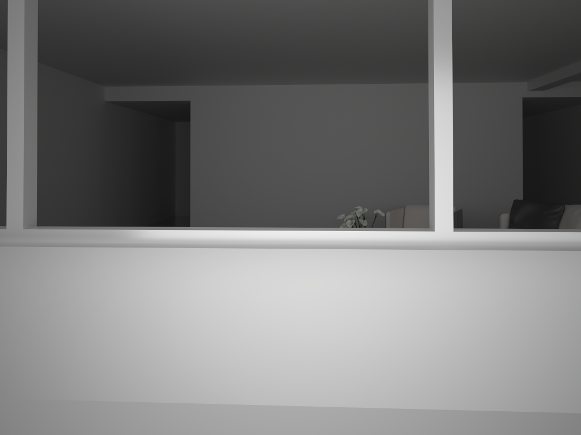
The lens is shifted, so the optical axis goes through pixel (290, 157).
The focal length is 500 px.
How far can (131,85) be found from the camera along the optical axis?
802 cm

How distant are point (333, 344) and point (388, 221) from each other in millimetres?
3579

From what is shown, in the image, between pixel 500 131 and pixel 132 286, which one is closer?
pixel 132 286

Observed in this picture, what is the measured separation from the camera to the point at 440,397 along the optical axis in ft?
8.17

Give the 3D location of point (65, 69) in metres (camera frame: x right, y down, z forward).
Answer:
(-3.00, -1.17, 6.67)

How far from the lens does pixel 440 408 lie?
249cm

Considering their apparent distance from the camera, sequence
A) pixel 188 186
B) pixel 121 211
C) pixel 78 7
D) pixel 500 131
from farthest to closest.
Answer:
pixel 188 186 → pixel 121 211 → pixel 500 131 → pixel 78 7

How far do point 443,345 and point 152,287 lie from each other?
1.50 meters

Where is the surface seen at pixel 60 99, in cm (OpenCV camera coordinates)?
(-309, -78, 670)

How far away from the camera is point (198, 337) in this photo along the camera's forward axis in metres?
2.57

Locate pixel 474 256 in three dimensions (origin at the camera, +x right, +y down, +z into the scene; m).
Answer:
(0.92, 0.49, 2.49)

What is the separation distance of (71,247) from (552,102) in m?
8.08

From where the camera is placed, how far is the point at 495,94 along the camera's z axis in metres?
7.76

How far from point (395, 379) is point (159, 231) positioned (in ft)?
4.54

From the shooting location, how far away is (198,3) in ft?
12.9

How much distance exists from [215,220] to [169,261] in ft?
17.9

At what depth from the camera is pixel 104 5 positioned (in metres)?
3.98

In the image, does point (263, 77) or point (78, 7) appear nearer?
point (78, 7)

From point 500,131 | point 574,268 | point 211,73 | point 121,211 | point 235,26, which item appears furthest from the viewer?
point 121,211

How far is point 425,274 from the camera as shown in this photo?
2.51m

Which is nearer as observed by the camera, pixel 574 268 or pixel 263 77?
pixel 574 268

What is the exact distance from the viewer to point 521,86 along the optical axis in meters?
7.75

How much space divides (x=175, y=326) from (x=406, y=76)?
5.58 m
